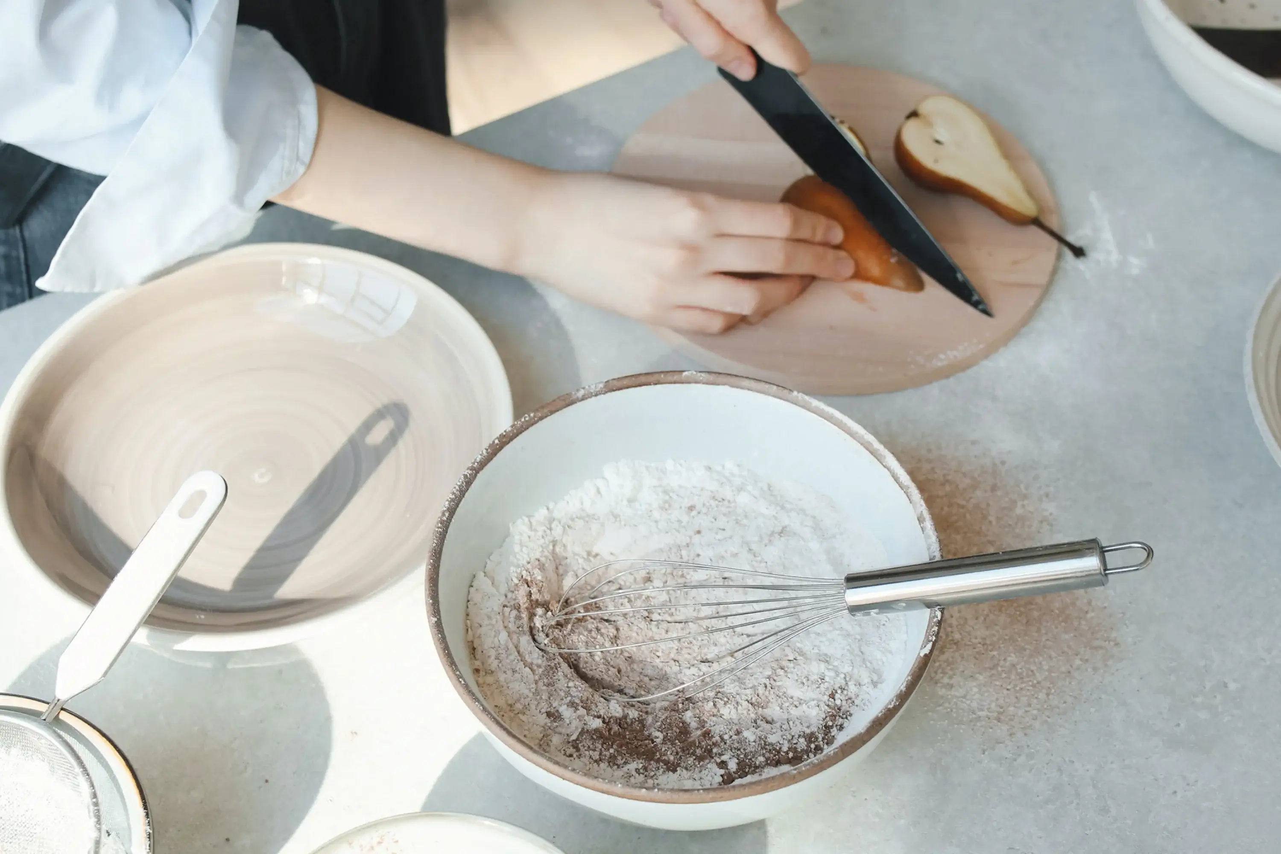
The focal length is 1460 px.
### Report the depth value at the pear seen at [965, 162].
about 803 mm

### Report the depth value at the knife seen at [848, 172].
about 776 mm

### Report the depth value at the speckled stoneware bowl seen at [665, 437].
about 674 mm

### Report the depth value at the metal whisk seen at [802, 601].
about 617 mm

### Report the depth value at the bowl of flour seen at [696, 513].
about 669 mm

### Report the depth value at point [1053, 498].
about 712 mm

